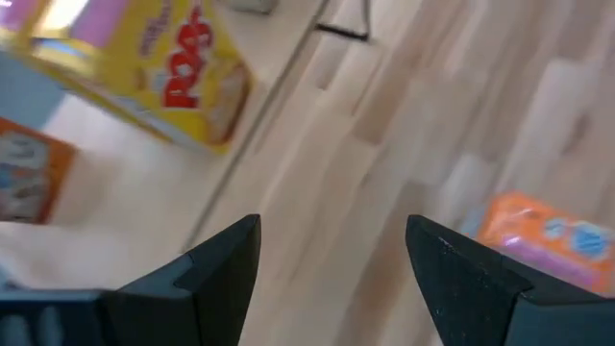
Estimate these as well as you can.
1. If the robot shifts sideways to the camera's left, does it go away from or toward the yellow cereal box @ (148, 53)?
Toward.
2. Would a gripper nudging the yellow cereal box @ (148, 53) straight to the image's vertical midline push it left or right?
Right.
